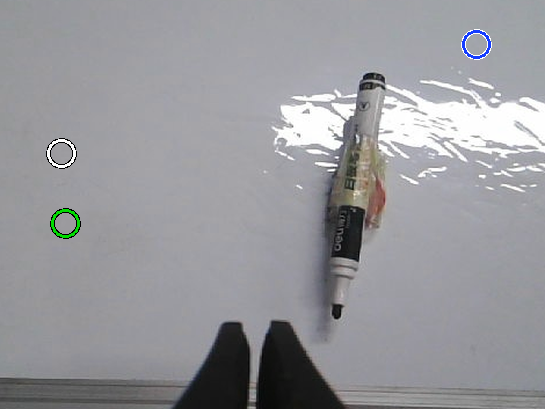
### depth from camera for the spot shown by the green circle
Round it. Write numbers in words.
Thirty-one centimetres.

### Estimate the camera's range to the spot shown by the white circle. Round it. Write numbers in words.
Thirty-two centimetres.

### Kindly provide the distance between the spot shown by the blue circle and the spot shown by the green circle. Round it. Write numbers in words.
Twenty-seven centimetres.

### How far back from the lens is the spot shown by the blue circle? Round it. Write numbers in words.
Thirty-six centimetres.

